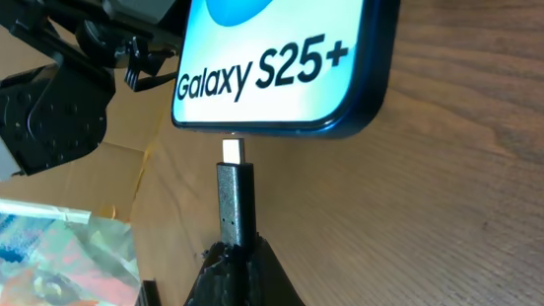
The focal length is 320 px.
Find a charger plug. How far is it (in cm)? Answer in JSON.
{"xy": [235, 200], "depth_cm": 8.7}
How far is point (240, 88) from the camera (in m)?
0.077
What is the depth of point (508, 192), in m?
0.152
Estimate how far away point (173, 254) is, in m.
0.529
